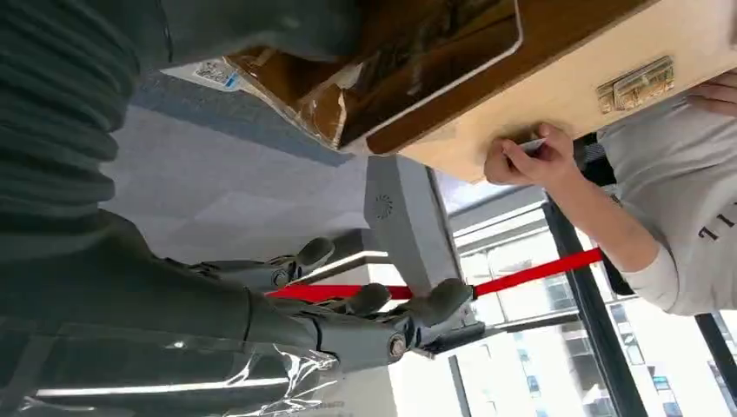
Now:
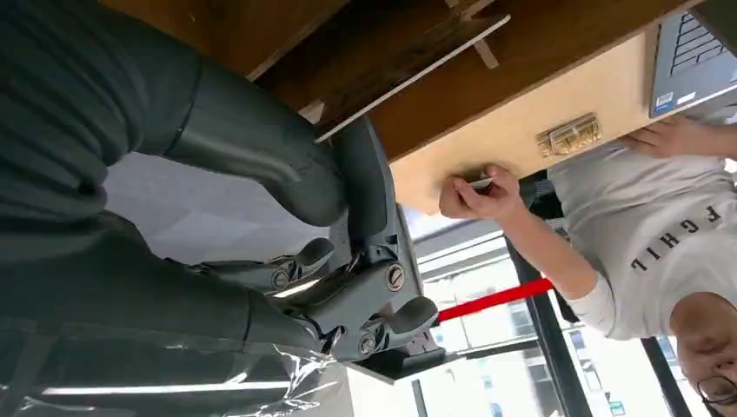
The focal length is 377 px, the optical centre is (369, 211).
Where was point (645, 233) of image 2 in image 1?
[715, 198]
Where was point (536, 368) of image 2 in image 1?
[574, 342]
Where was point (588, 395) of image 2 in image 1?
[632, 370]
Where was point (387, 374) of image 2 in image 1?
[426, 348]
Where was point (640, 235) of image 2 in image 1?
[709, 201]
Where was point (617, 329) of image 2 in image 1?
[680, 304]
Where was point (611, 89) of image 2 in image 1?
[696, 24]
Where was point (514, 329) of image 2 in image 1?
[552, 303]
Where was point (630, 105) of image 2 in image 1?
[715, 45]
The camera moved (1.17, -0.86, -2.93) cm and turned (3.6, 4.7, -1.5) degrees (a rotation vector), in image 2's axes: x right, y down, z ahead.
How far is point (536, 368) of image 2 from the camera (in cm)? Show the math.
In image 1: (574, 342)
Lens distortion: small
Corrected for the turn = (574, 342) rotated by (-3.6, -4.7, 1.5) degrees = (536, 368)
Shift in x = 536 - 536 = 0 px, too small to triangulate
Estimated depth ~ 322.9 cm
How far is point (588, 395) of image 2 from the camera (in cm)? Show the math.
In image 1: (632, 370)
Lens distortion: small
Corrected for the turn = (632, 370) rotated by (-3.6, -4.7, 1.5) degrees = (591, 396)
Shift in x = 591 - 588 = 3 px, too small to triangulate
Estimated depth ~ 290.1 cm
